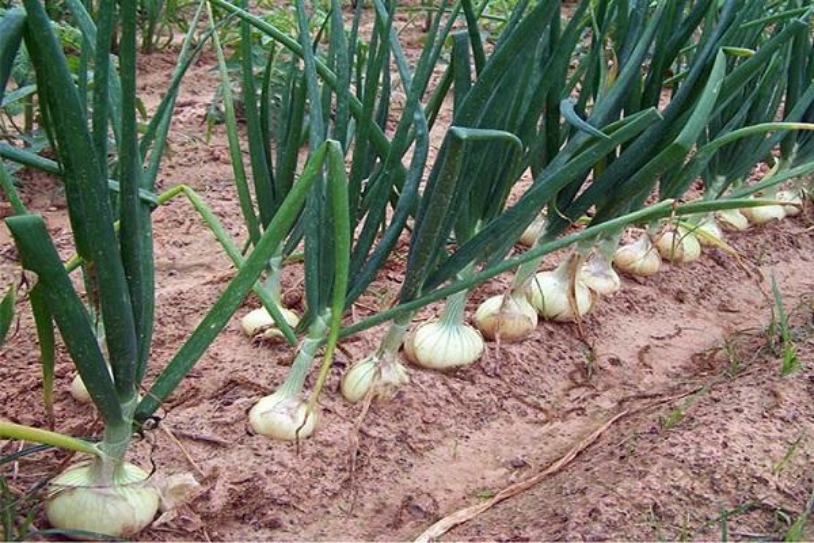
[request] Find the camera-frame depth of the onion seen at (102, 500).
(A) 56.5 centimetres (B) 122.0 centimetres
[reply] (B) 122.0 centimetres
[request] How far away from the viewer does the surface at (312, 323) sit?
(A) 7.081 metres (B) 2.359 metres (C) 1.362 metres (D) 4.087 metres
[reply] (C) 1.362 metres
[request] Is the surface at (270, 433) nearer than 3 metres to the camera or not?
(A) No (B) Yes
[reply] (B) Yes
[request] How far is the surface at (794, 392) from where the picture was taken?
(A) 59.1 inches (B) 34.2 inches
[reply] (A) 59.1 inches
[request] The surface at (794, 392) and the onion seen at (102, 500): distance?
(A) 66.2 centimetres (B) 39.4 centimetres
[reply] (A) 66.2 centimetres
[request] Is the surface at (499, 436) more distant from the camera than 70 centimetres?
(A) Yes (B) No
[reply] (A) Yes
